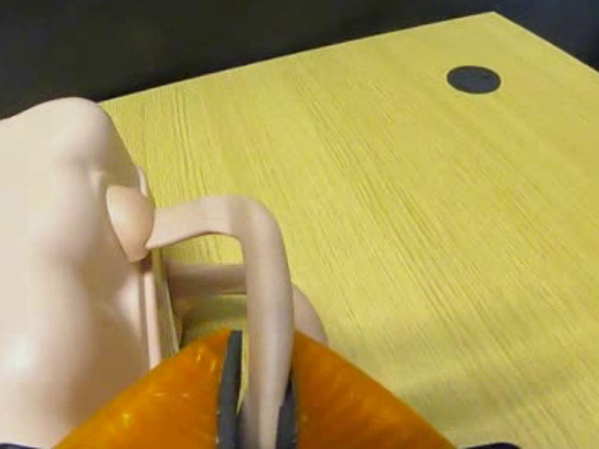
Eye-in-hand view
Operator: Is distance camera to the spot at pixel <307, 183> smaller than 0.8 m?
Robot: Yep.
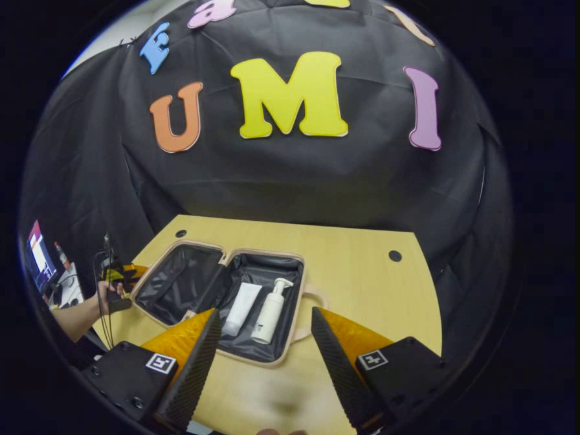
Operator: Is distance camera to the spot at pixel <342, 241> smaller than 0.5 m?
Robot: Nope.
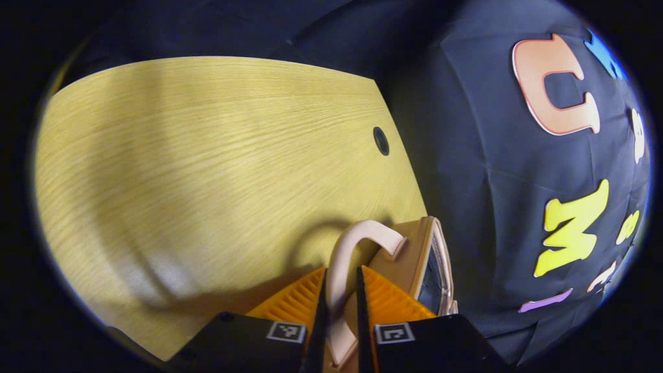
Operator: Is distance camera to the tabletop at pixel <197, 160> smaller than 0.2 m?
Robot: Yep.
